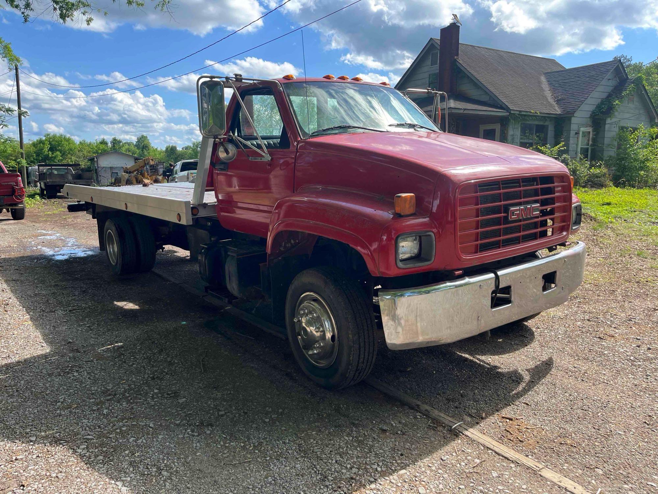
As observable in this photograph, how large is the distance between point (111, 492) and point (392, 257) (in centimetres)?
205

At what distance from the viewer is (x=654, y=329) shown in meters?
4.92

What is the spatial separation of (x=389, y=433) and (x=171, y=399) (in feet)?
5.41

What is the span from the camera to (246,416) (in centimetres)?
349

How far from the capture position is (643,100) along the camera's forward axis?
74.6 ft

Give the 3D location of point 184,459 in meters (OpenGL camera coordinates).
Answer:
(-0.87, -1.27, -3.00)

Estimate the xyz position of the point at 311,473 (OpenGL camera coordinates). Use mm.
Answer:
(-101, -1295, -2875)

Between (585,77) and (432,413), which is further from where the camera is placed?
(585,77)

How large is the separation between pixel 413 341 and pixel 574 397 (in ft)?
4.71

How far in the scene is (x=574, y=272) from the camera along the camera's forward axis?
4.04m

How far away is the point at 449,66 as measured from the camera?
20.2 m

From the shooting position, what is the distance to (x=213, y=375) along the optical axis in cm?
416

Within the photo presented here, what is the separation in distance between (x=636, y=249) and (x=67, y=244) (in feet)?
36.6

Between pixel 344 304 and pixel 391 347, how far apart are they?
18.7 inches

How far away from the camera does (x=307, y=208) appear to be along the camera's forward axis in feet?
12.0

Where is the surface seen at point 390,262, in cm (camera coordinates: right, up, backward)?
(38, -9, -309)

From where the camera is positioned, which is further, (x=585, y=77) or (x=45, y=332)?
(x=585, y=77)

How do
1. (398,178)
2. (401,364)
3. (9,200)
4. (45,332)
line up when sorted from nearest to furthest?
(398,178), (401,364), (45,332), (9,200)

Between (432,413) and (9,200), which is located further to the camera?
(9,200)

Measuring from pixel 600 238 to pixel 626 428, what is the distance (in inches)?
269

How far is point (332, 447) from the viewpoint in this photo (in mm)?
3135

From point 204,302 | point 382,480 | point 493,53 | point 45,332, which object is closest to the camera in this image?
point 382,480

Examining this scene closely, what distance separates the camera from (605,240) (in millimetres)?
9055
